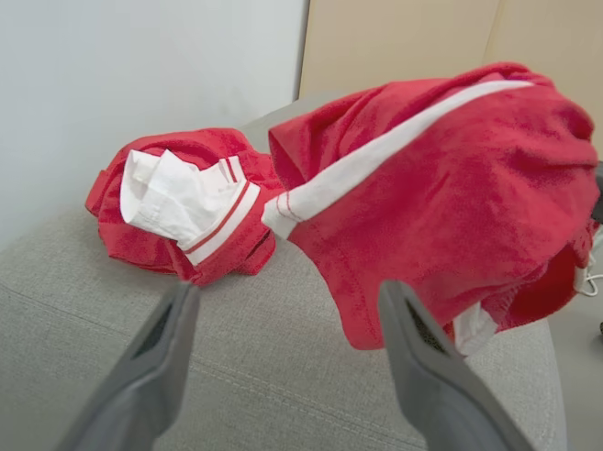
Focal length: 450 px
Would the clothing at (434, 168) be too wide for fingers opened to 30 cm? No
Which way does the clothing at (434, 168) need to move, left or right, to be horizontally centred in the photo? left
